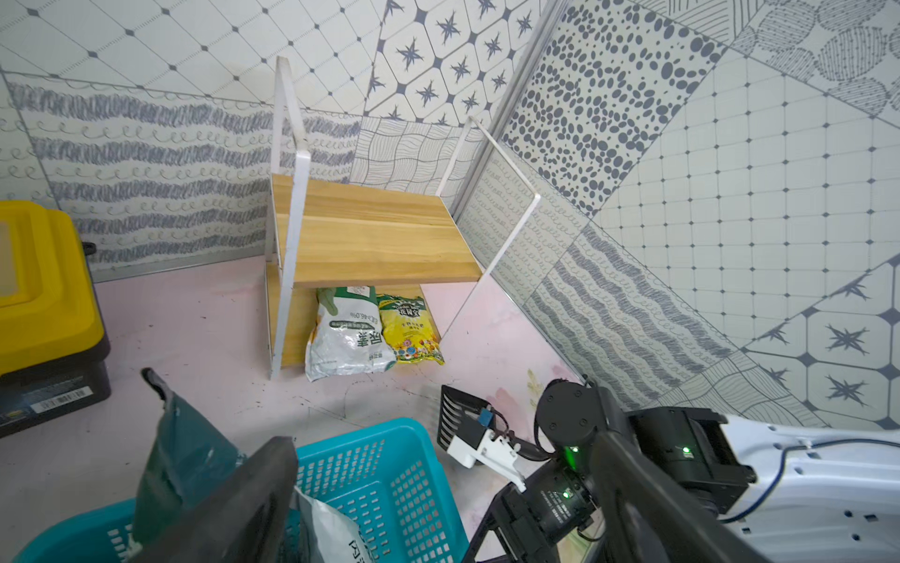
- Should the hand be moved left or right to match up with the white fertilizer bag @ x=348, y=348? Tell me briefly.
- Easy: left.
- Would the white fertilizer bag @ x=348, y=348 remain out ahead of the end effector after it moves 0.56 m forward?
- no
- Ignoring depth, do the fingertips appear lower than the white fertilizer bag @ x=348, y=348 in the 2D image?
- Yes.
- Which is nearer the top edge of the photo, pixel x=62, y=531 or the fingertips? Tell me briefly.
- The fingertips are closer to the top edge than pixel x=62, y=531.
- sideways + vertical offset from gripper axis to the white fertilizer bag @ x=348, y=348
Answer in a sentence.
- It's 0.147 m to the left and 0.226 m down in the gripper's frame.
